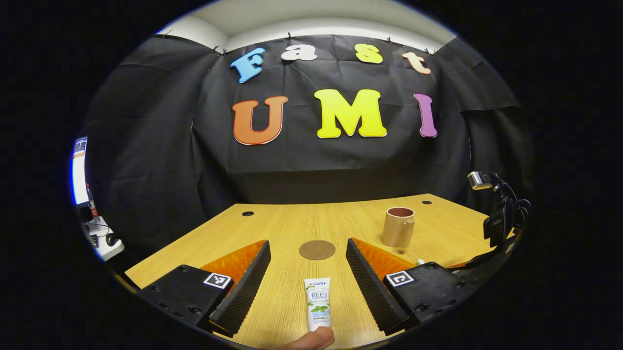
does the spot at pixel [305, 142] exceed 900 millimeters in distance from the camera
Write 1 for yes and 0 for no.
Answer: 0
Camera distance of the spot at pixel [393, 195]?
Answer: I'd estimate 714 millimeters.
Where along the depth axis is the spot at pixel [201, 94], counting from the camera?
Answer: That's 592 millimeters.
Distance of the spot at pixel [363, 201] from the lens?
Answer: Its depth is about 681 millimeters.
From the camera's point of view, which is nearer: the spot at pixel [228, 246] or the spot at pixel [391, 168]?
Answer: The spot at pixel [228, 246] is the nearer one.
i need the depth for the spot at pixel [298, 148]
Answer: Looks like 676 millimeters.
